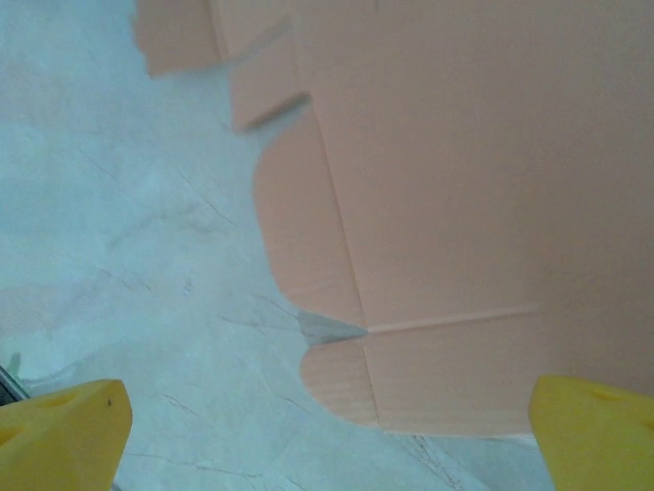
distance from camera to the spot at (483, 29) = 0.133 metres
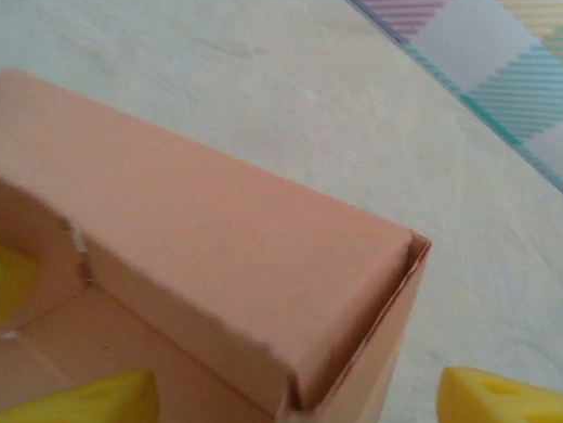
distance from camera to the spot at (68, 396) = 0.077 metres
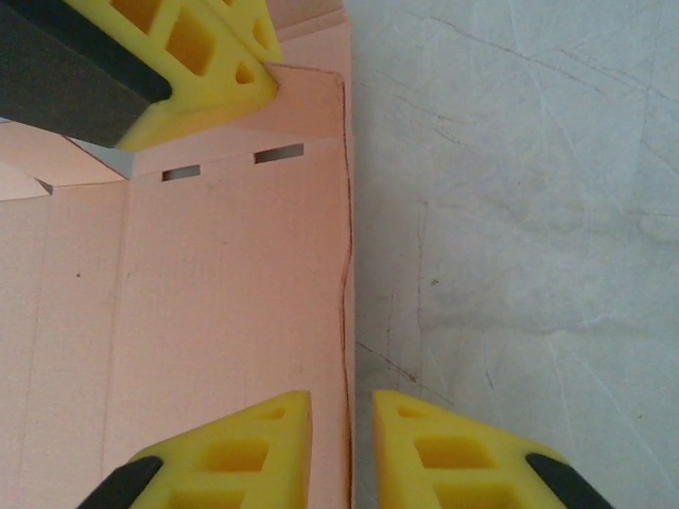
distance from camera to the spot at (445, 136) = 0.143 metres
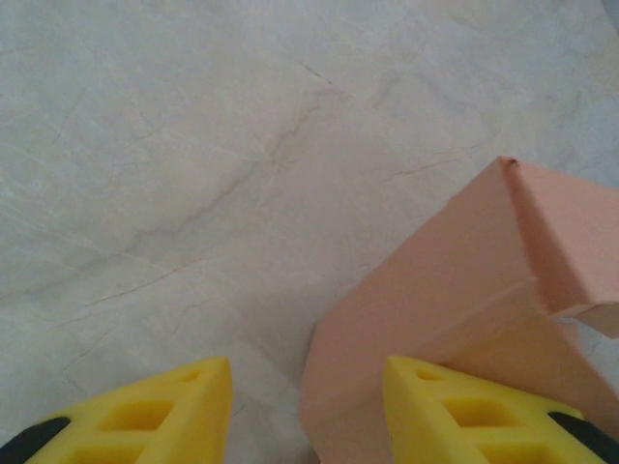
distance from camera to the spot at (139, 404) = 0.070 metres
